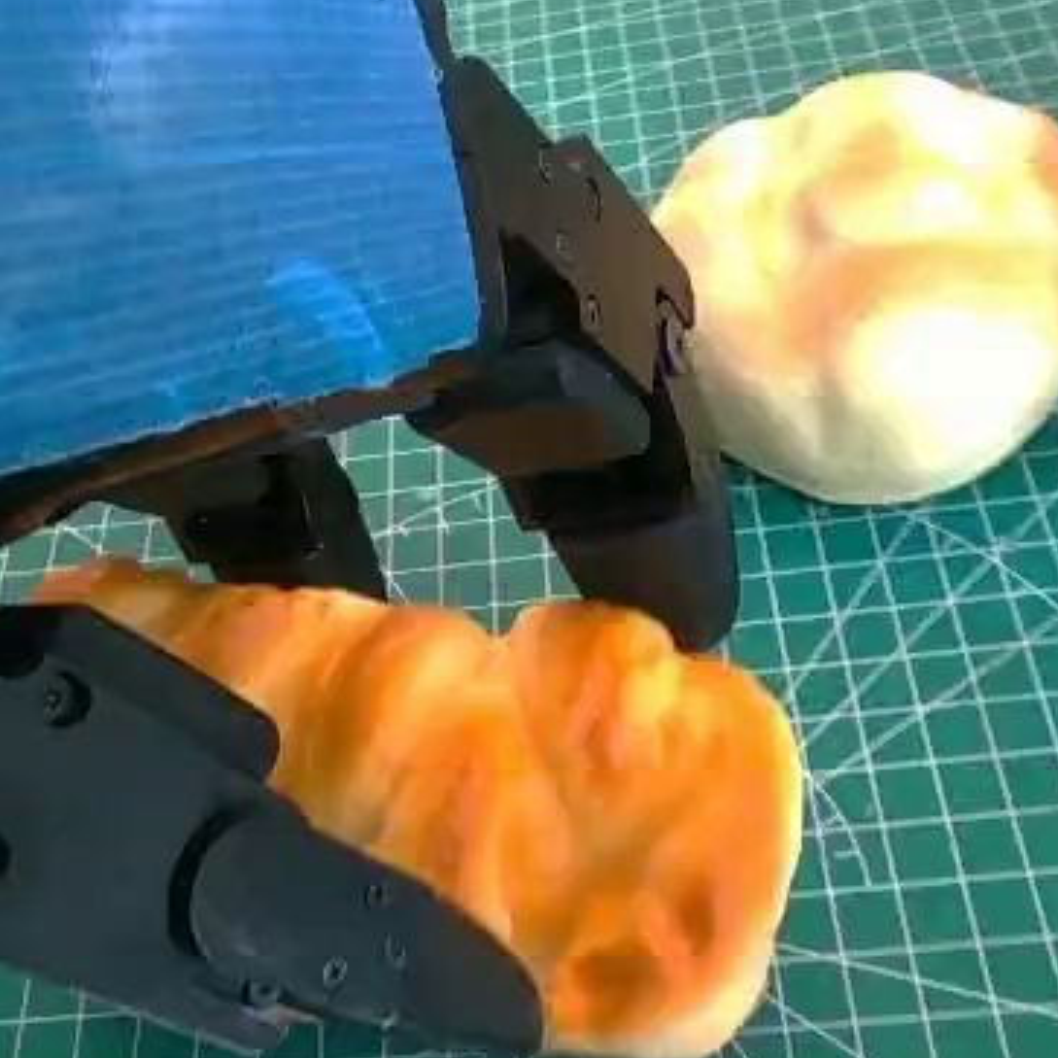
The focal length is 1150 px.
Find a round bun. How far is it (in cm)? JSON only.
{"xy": [907, 266], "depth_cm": 17.5}
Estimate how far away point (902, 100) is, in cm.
18.3
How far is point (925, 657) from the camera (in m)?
0.19
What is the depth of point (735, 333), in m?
0.19
